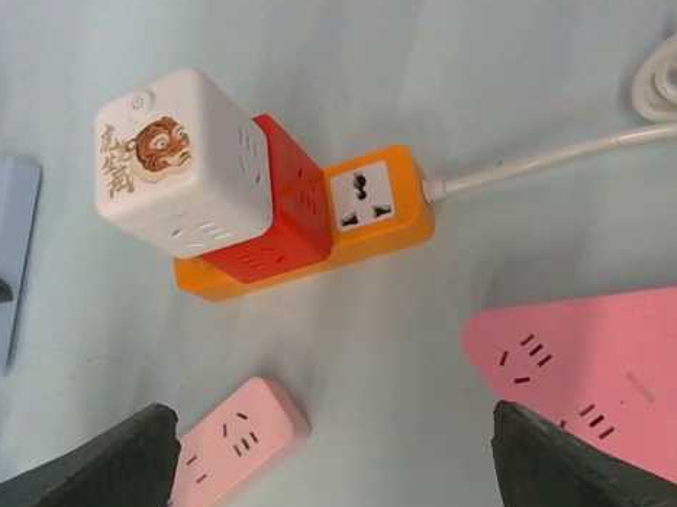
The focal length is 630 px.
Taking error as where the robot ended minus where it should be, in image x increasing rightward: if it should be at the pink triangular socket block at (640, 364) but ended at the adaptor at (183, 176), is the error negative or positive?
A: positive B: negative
B

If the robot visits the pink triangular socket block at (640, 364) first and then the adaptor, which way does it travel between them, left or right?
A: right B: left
B

